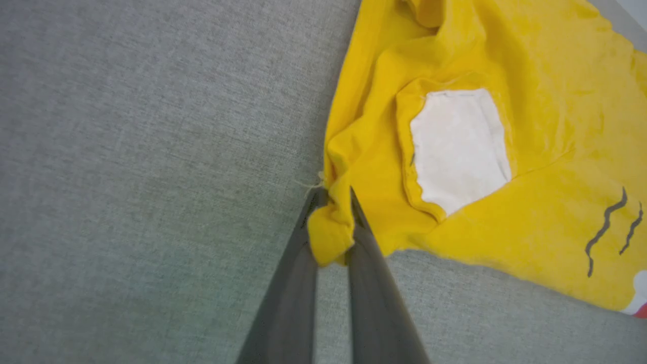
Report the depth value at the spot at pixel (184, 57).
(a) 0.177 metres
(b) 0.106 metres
(b) 0.106 metres
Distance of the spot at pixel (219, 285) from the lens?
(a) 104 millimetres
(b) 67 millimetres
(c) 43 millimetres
(a) 104 millimetres
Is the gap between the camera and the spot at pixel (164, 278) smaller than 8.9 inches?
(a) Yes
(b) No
(a) Yes
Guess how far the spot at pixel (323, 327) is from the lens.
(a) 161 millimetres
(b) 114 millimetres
(b) 114 millimetres
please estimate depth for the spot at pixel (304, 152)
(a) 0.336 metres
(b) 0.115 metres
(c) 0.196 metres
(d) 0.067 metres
(b) 0.115 metres
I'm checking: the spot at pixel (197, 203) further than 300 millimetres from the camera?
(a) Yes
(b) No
(b) No
